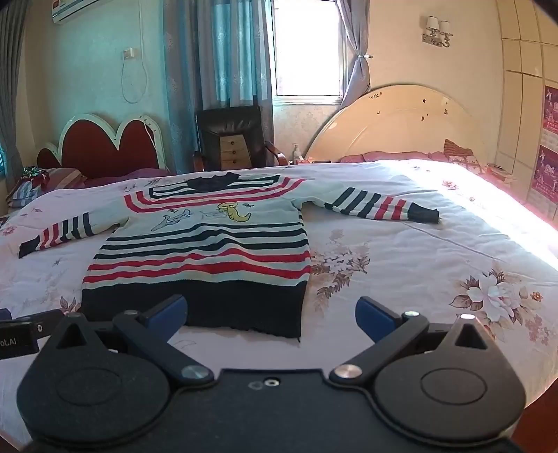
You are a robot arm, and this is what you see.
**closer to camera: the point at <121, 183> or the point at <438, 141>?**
the point at <121, 183>

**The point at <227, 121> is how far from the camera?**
about 1.58 m

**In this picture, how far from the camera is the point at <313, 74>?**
about 1.67 m

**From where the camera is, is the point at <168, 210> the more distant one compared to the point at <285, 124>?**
no

